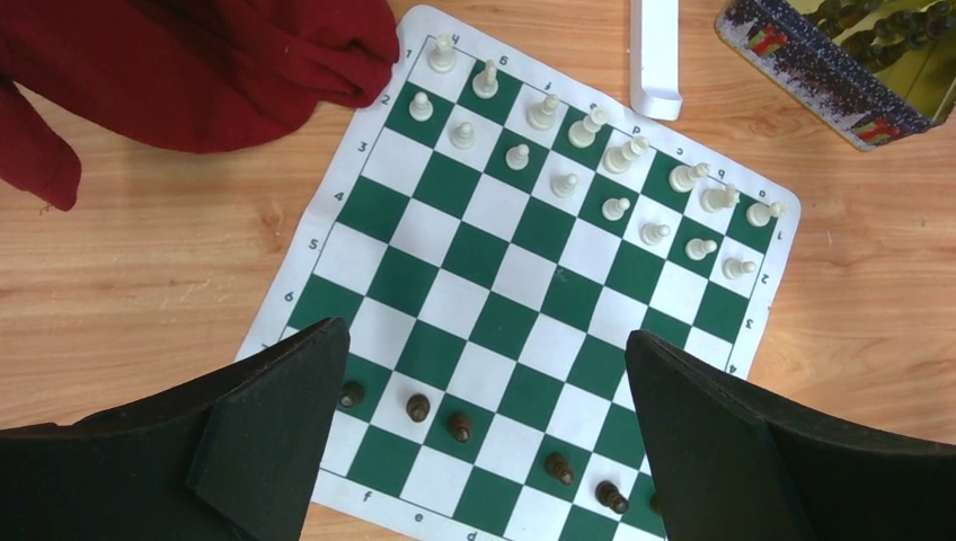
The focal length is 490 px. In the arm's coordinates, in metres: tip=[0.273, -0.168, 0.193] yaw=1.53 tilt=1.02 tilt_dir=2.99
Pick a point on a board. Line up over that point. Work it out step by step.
Board: at (493, 287)
Spot straight below the gripper: (440, 337)
Gap right in the image ≈ 0.035 m
Gap up in the image ≈ 0.034 m
Image right, in the arm's axes = (cos(yaw), sin(yaw)) = (cos(1.53), sin(1.53)) = (0.041, 0.999)
Image up, in the arm's axes = (-sin(yaw), cos(yaw)) = (-0.999, 0.041)
Move = gap right × image right + gap up × image up = 0.035 × (0.041, 0.999) + 0.034 × (-0.999, 0.041) = (-0.033, 0.036) m
Target = tip + move = (0.273, -0.168) + (-0.033, 0.036) = (0.240, -0.132) m
Length of the move = √((-0.033)² + 0.036²) = 0.049 m
Lined up already (within 0.02 m)? 0.049 ≥ 0.02, so no
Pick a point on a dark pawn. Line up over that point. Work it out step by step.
Dark pawn: at (353, 393)
Spot straight below the gripper: (440, 337)
Gap right in the image ≈ -0.054 m
Gap up in the image ≈ -0.035 m
Image right, in the arm's axes = (cos(yaw), sin(yaw)) = (cos(1.53), sin(1.53)) = (0.041, 0.999)
Image up, in the arm's axes = (-sin(yaw), cos(yaw)) = (-0.999, 0.041)
Move = gap right × image right + gap up × image up = -0.054 × (0.041, 0.999) + (-0.035) × (-0.999, 0.041) = (0.033, -0.055) m
Target = tip + move = (0.273, -0.168) + (0.033, -0.055) = (0.306, -0.223) m
Length of the move = √(0.033² + (-0.055)²) = 0.064 m
Lined up already (within 0.02 m)? 0.064 ≥ 0.02, so no
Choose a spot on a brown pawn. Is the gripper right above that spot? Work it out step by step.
Brown pawn: at (612, 500)
Spot straight below the gripper: (440, 337)
Gap right in the image ≈ 0.117 m
Gap up in the image ≈ -0.106 m
Image right, in the arm's axes = (cos(yaw), sin(yaw)) = (cos(1.53), sin(1.53)) = (0.041, 0.999)
Image up, in the arm's axes = (-sin(yaw), cos(yaw)) = (-0.999, 0.041)
Move = gap right × image right + gap up × image up = 0.117 × (0.041, 0.999) + (-0.106) × (-0.999, 0.041) = (0.111, 0.113) m
Target = tip + move = (0.273, -0.168) + (0.111, 0.113) = (0.384, -0.055) m
Length of the move = √(0.111² + 0.113²) = 0.158 m
Lined up (within 0.02 m)? 0.158 ≥ 0.02, so no
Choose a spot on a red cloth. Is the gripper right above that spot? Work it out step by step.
Red cloth: at (201, 76)
Spot straight below the gripper: (440, 337)
Gap right in the image ≈ -0.149 m
Gap up in the image ≈ 0.151 m
Image right, in the arm's axes = (cos(yaw), sin(yaw)) = (cos(1.53), sin(1.53)) = (0.041, 0.999)
Image up, in the arm's axes = (-sin(yaw), cos(yaw)) = (-0.999, 0.041)
Move = gap right × image right + gap up × image up = -0.149 × (0.041, 0.999) + 0.151 × (-0.999, 0.041) = (-0.157, -0.143) m
Target = tip + move = (0.273, -0.168) + (-0.157, -0.143) = (0.116, -0.311) m
Length of the move = √((-0.157)² + (-0.143)²) = 0.212 m
Lined up (within 0.02 m)? 0.212 ≥ 0.02, so no
